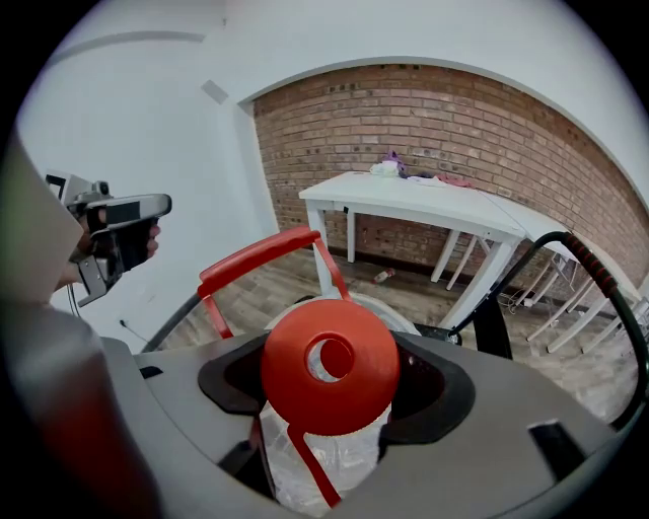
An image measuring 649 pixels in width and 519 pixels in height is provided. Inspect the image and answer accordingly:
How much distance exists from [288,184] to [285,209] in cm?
24.8

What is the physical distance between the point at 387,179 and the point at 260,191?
1.138 metres

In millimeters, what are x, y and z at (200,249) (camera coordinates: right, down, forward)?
(-1053, -69, 996)

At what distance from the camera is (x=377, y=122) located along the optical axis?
698 mm

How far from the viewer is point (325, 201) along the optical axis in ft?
1.786

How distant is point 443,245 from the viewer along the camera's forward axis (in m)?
0.963

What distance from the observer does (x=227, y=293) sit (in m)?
1.130

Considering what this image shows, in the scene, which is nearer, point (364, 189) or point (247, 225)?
point (364, 189)

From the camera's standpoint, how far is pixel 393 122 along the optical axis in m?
0.665

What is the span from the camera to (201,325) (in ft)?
2.871

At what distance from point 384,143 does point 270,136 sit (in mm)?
894

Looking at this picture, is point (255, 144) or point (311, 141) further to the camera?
point (255, 144)

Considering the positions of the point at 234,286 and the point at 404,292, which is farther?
the point at 234,286

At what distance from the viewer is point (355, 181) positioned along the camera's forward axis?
0.648 meters

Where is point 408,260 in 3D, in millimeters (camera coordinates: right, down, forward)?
(608, 12, 1160)

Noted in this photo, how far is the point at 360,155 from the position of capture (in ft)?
2.819

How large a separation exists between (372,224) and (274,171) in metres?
0.948
